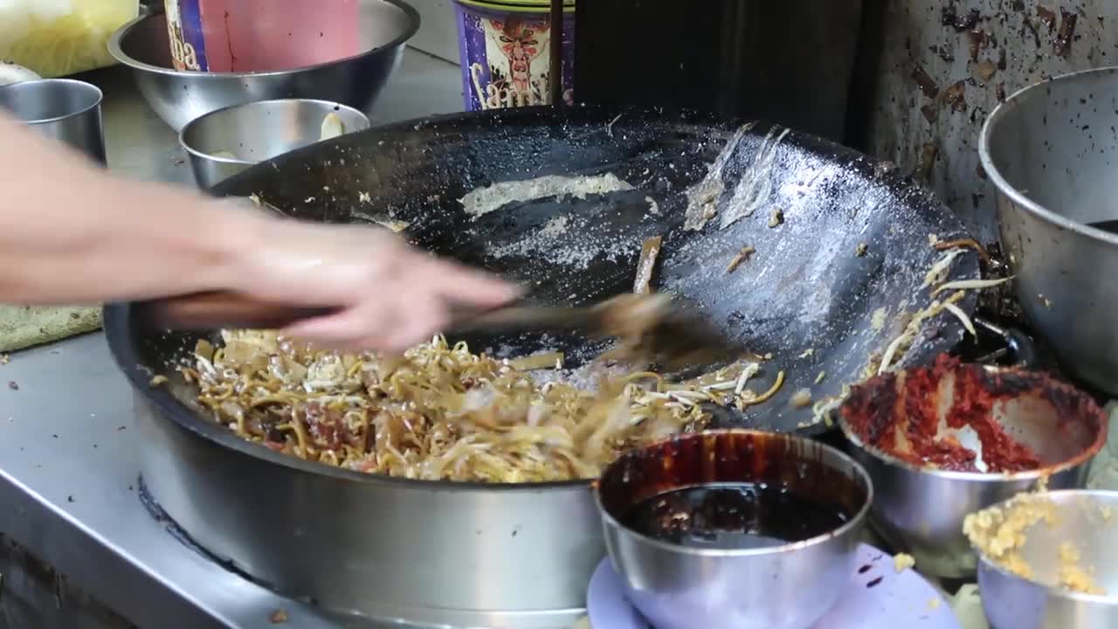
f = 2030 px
Depth estimate for the small steel bowl at pixel (956, 494), please. I need it in meters.
1.0 m from the camera.

I need to know if the fried kway teow noodles is closer than 1.6 m to the camera. (Y/N)
Y

At what distance from the camera does the purple plastic plate appear (meters)?
The depth is 1.1 m.

Could you tell me how far apart the small steel bowl at pixel (956, 494) and the spot at (538, 189) really are (meters)?
Best guess: 0.5 m.

I'm checking: the spot at (308, 49) further than 1 m from the camera? (Y/N)
Y

